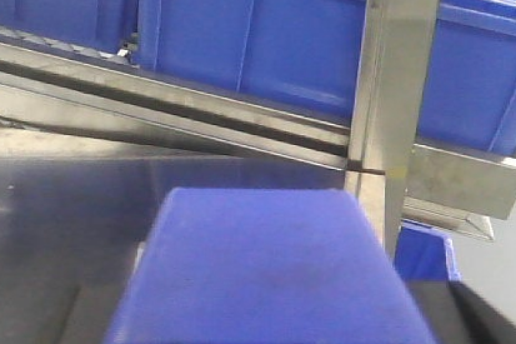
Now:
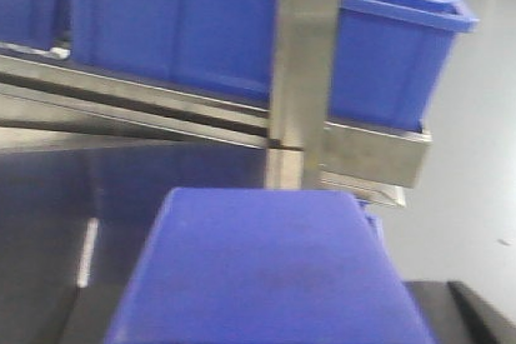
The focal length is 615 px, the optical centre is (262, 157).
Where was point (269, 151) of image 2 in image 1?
[347, 174]
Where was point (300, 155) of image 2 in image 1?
[382, 179]
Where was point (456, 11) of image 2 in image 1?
out of view
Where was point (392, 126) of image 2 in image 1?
[487, 151]
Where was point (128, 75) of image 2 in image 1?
[196, 84]
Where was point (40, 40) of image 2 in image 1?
[107, 43]
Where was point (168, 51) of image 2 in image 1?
[240, 59]
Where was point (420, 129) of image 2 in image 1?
out of view
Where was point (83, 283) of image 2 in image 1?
hidden
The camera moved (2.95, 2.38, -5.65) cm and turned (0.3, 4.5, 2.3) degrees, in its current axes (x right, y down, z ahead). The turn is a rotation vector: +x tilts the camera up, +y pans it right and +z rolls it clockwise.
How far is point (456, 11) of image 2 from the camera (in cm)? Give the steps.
In image 1: out of view, so can't triangulate
Depth by eye ≈ 68.6 cm
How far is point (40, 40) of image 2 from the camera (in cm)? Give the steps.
In image 1: (107, 43)
Lens distortion: small
Without the rotation = (107, 43) rotated by (-0.3, -4.5, -2.3) degrees = (50, 51)
Shift in y = 51 - 40 = 11 px
Pixels from centre = 51 - 157 = -106 px
Depth = (focal length · move down - pixels from centre · move ahead) / shift = (615 · 2.38 - (-106) · (-5.65)) / 11 = (1463.7 - 598.9) / 11 = 864.8 / 11 = 78.6 cm
